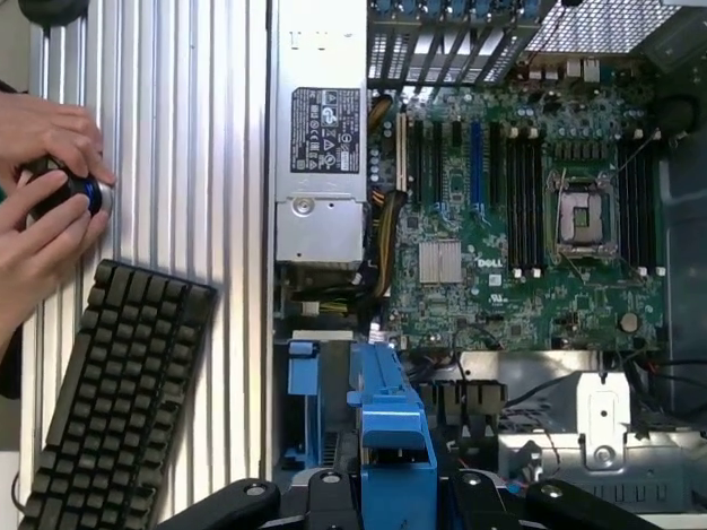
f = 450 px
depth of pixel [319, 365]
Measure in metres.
Approximately 0.336m.
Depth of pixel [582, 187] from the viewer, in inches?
19.0in.
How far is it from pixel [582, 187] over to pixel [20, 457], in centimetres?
Somewhere around 67.3cm.
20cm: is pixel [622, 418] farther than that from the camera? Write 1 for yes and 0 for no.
1
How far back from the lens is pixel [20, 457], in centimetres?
Close to 46.9cm.
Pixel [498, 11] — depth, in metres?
Roughly 0.374m.
